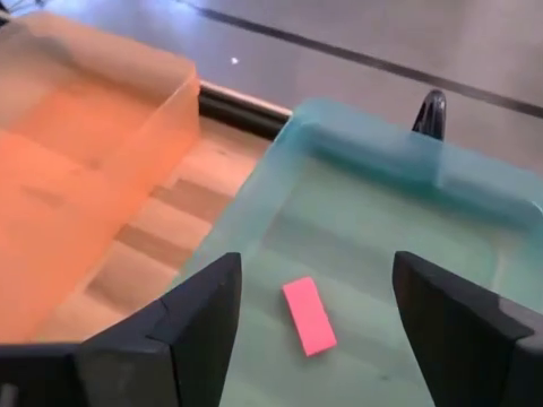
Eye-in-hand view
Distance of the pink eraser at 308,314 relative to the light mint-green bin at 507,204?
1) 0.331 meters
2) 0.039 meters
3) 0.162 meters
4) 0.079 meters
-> 3
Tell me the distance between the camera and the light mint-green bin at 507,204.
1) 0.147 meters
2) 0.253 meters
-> 2
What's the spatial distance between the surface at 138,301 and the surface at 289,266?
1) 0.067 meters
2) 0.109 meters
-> 2
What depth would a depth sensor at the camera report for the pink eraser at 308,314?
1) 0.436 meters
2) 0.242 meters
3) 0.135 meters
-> 2
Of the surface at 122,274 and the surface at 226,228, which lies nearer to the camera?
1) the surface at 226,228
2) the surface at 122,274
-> 1
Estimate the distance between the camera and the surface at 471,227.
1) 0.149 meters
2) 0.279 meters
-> 2
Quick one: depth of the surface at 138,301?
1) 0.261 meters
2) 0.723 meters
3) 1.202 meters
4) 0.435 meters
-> 1
